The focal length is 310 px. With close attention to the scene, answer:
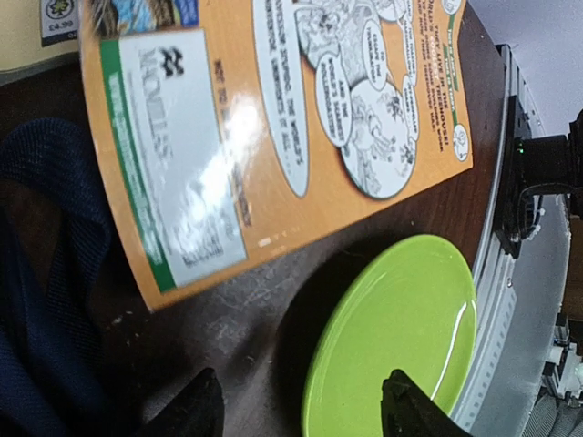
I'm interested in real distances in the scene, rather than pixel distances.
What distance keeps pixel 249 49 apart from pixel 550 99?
1.758 feet

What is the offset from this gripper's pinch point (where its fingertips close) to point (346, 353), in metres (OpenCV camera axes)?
(0.021, 0.005, 0.040)

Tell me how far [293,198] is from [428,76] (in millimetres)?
105

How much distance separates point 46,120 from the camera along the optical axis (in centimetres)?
6.1

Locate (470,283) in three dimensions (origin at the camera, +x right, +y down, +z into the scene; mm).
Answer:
(115, 37, 181)

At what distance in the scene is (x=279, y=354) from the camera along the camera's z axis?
0.397ft

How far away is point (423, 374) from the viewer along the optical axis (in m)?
0.17

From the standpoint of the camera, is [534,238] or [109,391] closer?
[109,391]

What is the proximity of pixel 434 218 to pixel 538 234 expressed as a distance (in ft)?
0.99

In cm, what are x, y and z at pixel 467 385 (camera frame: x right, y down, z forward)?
(15.2, 14.1, 22.2)

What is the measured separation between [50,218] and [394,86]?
142mm

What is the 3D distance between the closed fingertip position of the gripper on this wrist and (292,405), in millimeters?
43

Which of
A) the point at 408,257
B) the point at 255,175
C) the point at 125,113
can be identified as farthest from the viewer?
the point at 408,257

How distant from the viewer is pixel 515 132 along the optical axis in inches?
10.66

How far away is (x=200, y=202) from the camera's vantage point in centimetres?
7.9

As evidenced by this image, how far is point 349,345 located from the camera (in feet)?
0.44

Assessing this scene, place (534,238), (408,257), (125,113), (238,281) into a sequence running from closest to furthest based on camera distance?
(125,113), (238,281), (408,257), (534,238)

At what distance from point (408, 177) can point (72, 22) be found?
150mm

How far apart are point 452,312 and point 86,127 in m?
0.22

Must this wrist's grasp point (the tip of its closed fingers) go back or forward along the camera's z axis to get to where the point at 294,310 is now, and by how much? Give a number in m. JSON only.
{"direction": "forward", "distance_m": 0.032}

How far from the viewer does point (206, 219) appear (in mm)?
80

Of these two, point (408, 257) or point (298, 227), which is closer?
point (298, 227)

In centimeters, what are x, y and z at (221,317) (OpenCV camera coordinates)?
(-2.9, 3.3, 10.8)

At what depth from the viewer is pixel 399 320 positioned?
0.510 feet

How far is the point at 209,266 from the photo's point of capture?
83 millimetres

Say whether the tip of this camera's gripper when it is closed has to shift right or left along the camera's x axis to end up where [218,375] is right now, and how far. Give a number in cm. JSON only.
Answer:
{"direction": "left", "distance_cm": 3.2}

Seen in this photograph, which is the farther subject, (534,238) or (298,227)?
(534,238)
